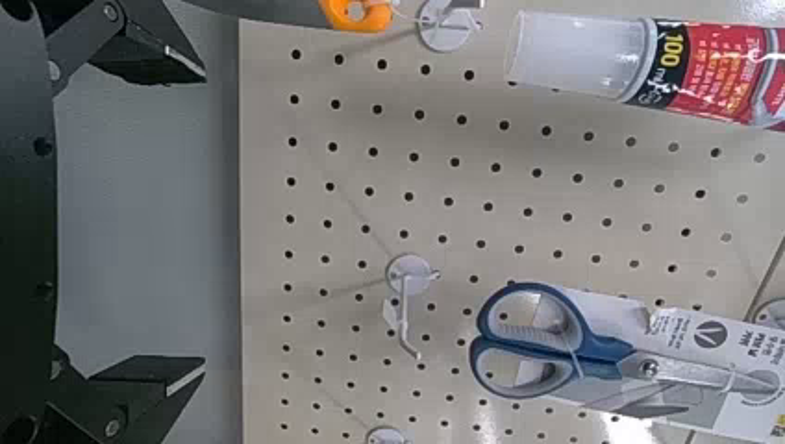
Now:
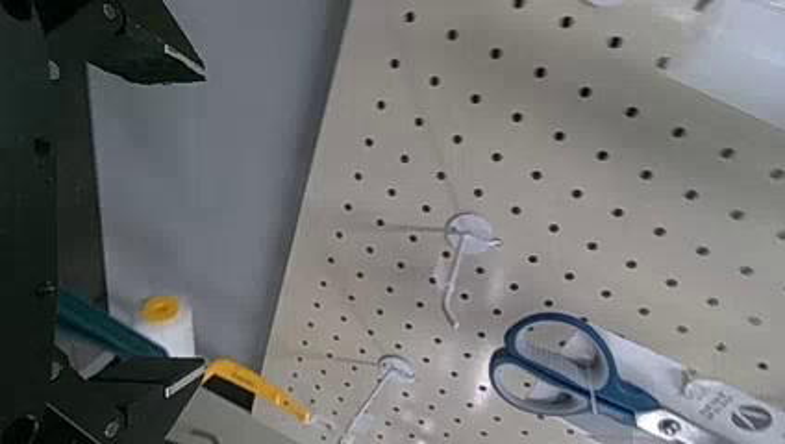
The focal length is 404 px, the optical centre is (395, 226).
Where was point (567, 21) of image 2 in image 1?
[426, 68]
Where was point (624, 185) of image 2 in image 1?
[523, 187]
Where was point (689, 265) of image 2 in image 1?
[602, 238]
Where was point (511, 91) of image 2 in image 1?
[401, 137]
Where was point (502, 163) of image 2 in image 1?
[415, 200]
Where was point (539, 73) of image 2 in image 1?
[419, 115]
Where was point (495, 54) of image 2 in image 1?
[377, 110]
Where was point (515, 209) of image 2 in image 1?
[442, 238]
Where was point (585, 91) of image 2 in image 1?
[462, 119]
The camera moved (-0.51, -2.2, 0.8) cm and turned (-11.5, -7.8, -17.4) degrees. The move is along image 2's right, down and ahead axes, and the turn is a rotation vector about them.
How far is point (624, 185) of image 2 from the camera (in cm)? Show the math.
Match in image 1: (523, 187)
Lens distortion: small
Corrected for the turn = (523, 187) rotated by (11.5, 7.8, 17.4) degrees = (611, 152)
Disparity in y = 152 − 185 = -33 px
Pixels from centre = 152 − 226 = -74 px
Depth = (focal length × move down − pixels from centre × move ahead) / disparity = (404 × (-2.2) − (-74) × 0.8) / (-33) = (-888.8 − (-59.2)) / (-33) = -829.6 / (-33) = 25.1 cm
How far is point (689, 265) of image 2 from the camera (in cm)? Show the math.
Match in image 1: (602, 238)
Lens distortion: small
Corrected for the turn = (602, 238) rotated by (11.5, 7.8, 17.4) degrees = (674, 231)
Disparity in y = 231 − 265 = -34 px
Pixels from centre = 231 − 226 = 5 px
Depth = (focal length × move down − pixels from centre × move ahead) / disparity = (404 × (-2.2) − 5 × 0.8) / (-34) = (-888.8 − 4) / (-34) = -892.8 / (-34) = 26.3 cm
